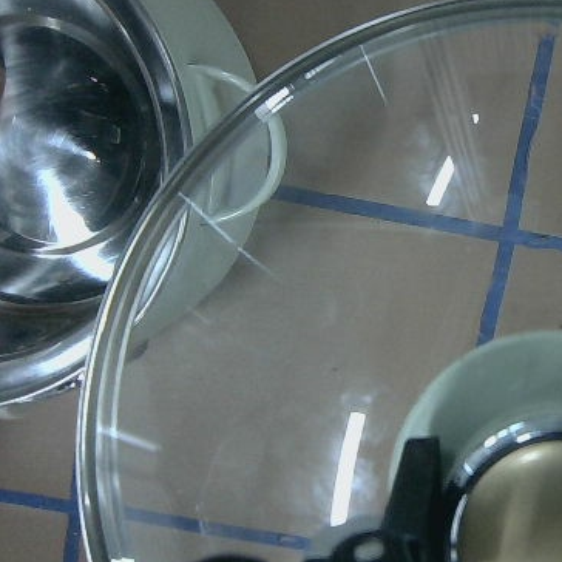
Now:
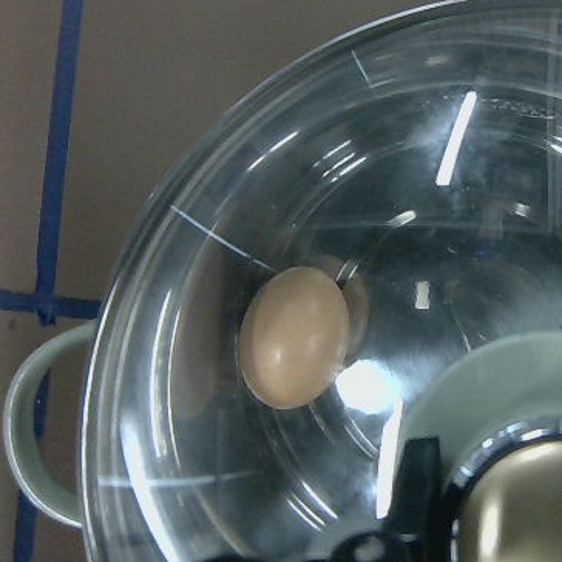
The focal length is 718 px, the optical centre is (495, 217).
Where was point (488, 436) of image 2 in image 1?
moved
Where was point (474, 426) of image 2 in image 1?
moved
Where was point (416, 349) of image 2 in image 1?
out of view
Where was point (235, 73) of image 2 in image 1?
out of view
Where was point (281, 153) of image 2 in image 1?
out of view
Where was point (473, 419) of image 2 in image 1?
moved
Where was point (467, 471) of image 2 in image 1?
moved
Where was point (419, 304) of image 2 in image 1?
out of view
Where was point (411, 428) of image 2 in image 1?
moved
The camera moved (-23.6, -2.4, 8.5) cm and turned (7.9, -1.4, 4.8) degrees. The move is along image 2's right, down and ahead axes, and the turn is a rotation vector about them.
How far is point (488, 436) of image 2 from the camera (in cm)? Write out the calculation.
Match in image 1: it moved, so can't triangulate
Depth ≈ 14.5 cm
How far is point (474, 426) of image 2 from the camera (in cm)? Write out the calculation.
Match in image 1: it moved, so can't triangulate
Depth ≈ 15.4 cm
